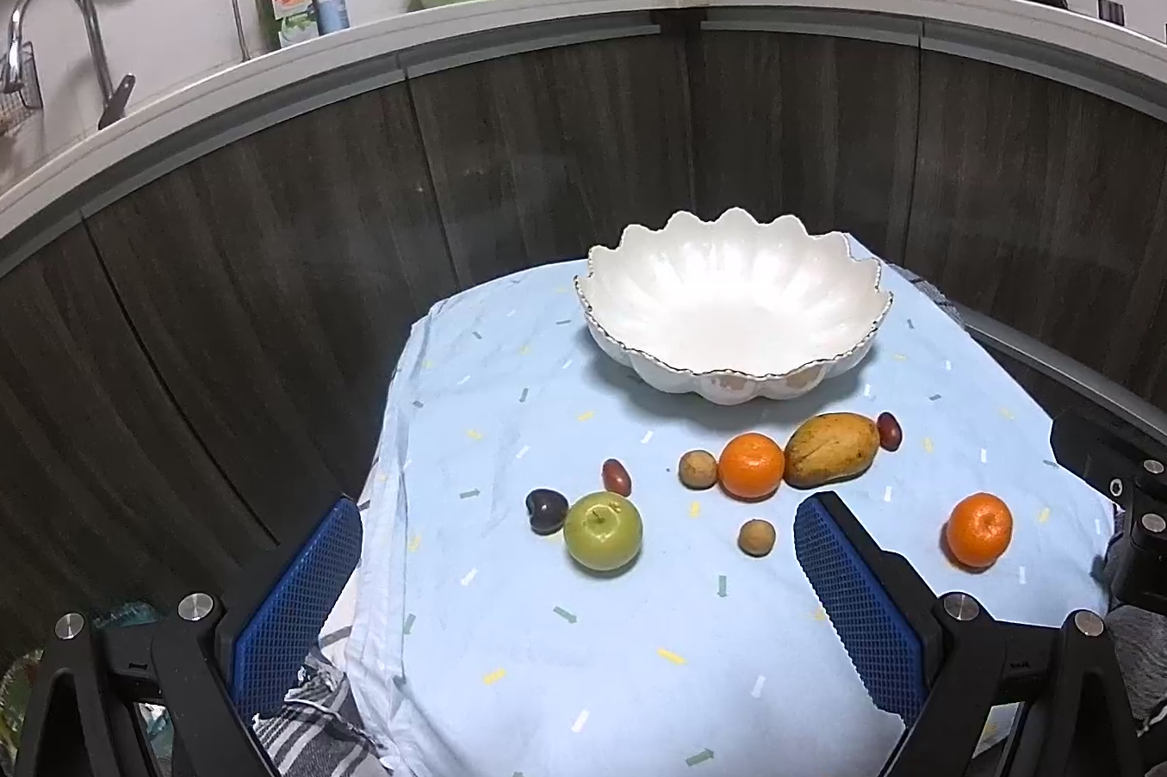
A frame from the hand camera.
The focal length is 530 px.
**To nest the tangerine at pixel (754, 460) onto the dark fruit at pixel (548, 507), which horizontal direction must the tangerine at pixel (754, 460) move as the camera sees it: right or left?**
left

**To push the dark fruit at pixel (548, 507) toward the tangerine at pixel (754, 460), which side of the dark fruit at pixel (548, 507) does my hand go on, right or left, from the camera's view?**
left

